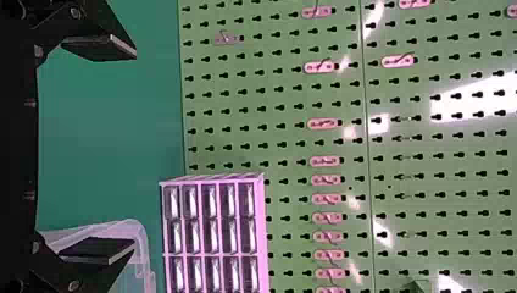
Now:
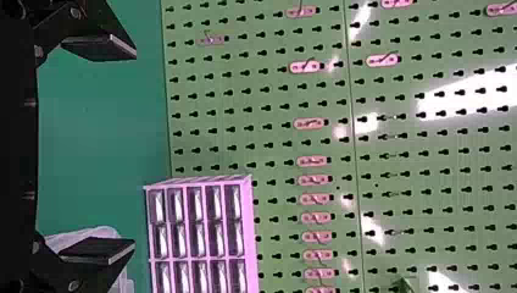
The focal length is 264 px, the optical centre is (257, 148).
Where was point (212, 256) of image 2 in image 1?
[225, 253]
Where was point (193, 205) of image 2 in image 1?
[207, 202]
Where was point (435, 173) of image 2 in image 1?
[450, 176]
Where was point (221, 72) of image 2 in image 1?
[235, 71]
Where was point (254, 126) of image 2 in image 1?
[267, 125]
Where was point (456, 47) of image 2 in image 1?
[475, 48]
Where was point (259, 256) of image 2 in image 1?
[269, 255]
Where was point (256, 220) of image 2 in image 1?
[268, 218]
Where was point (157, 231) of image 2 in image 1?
[172, 226]
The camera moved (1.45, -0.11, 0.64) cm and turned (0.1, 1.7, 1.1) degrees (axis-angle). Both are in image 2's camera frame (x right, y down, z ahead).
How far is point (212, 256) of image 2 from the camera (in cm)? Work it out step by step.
In image 1: (225, 253)
Lens distortion: small
With the camera's turn undone = (225, 253) rotated by (-0.1, -1.7, -1.1) degrees = (219, 255)
Disparity in x = 219 - 212 = 7 px, too small to triangulate
Estimated depth ~ 56.6 cm
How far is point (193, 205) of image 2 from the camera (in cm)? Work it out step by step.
In image 1: (207, 202)
Lens distortion: small
With the camera's turn undone = (207, 202) rotated by (-0.1, -1.7, -1.1) degrees = (200, 204)
Disparity in x = 200 - 193 = 7 px, too small to triangulate
Estimated depth ~ 56.6 cm
